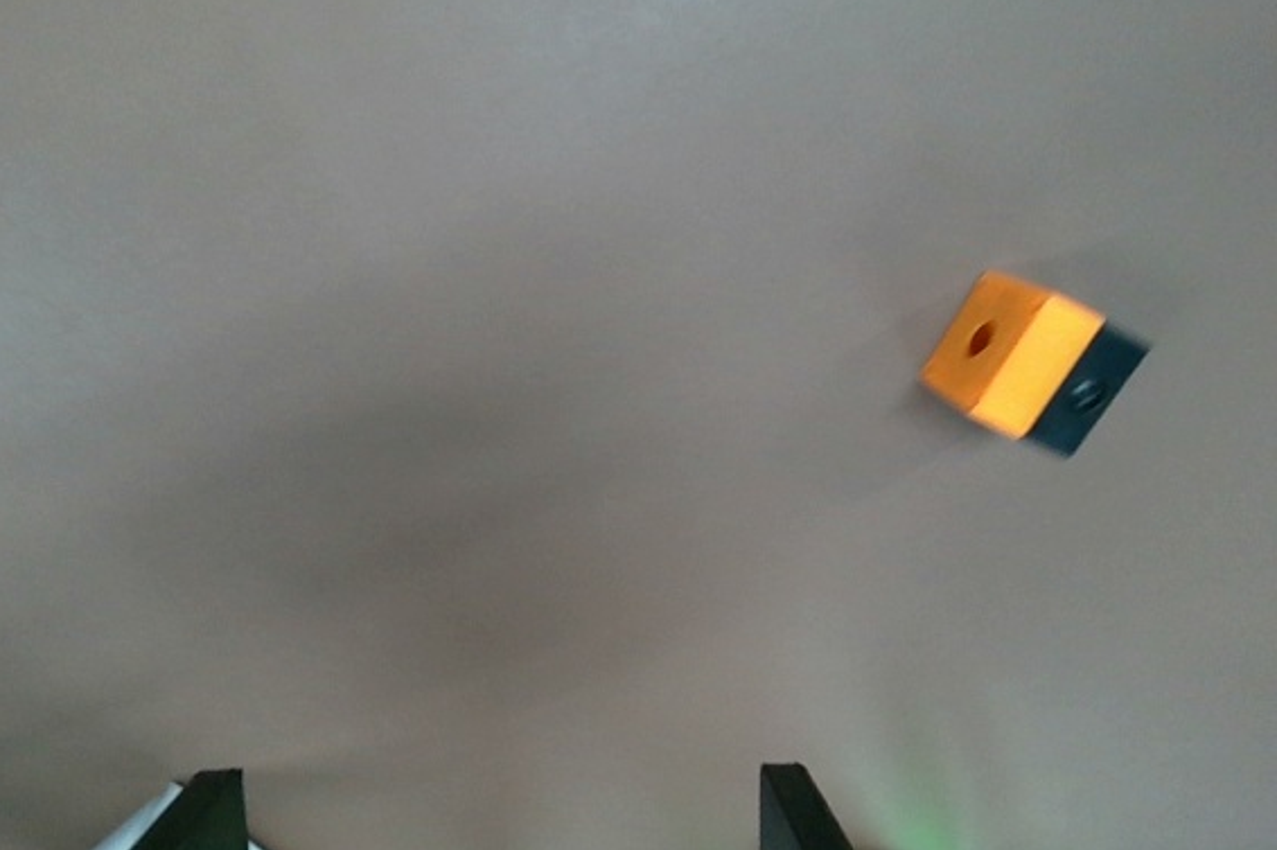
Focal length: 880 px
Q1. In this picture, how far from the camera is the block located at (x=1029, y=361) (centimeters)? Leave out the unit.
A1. 45.0

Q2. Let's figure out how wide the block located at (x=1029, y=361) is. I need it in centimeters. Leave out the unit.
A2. 9.2

